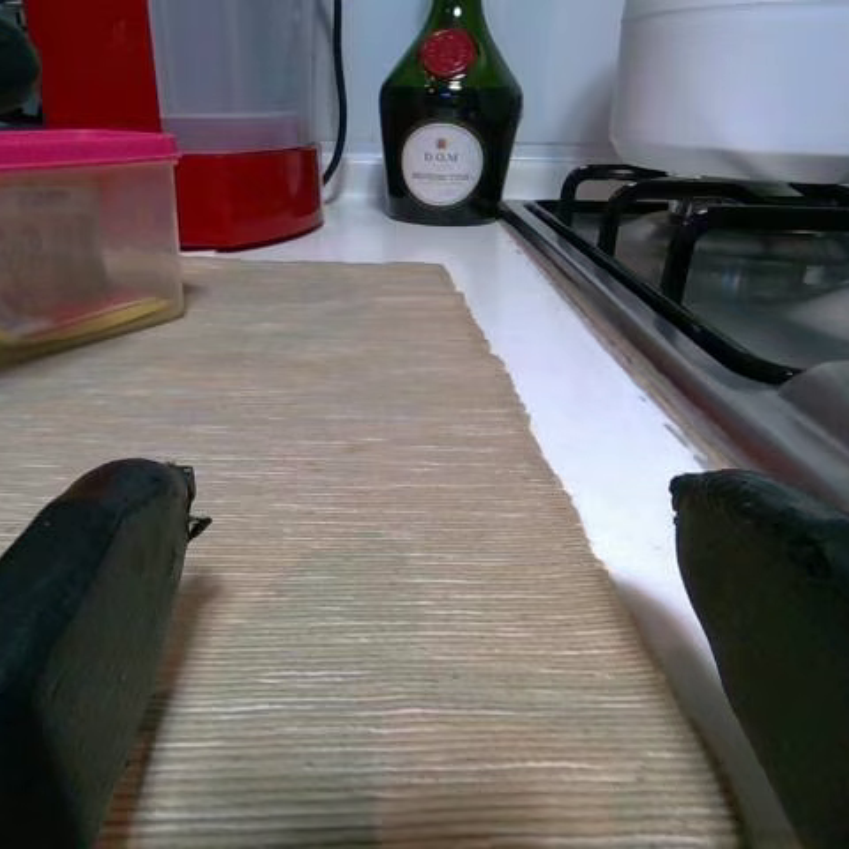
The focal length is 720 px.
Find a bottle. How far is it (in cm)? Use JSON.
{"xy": [450, 101], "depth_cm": 47.1}
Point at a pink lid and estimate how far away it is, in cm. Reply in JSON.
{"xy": [6, 149], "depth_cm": 21.8}
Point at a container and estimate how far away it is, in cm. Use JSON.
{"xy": [34, 239], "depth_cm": 23.5}
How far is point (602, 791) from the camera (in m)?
0.09
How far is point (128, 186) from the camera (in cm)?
25.5
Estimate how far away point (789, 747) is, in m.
0.08
